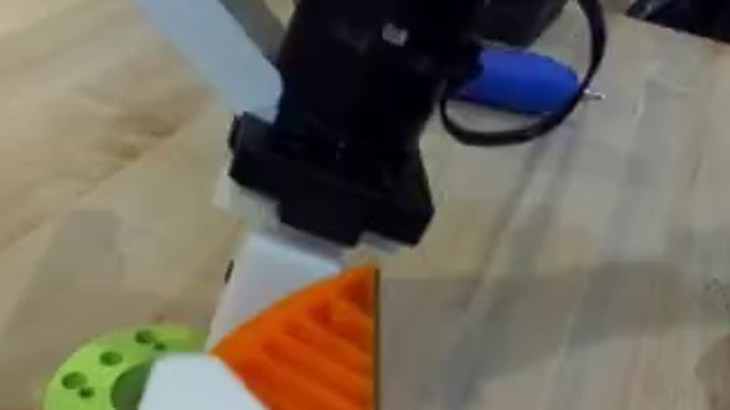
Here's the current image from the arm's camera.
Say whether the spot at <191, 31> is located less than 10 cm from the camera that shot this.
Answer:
No.
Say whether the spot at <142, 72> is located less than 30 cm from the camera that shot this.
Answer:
No.
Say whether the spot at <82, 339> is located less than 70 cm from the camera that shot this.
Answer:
Yes.
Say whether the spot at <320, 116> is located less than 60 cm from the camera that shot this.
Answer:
Yes.
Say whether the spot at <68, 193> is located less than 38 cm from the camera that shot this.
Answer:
No.
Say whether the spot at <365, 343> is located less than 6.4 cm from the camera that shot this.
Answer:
No.
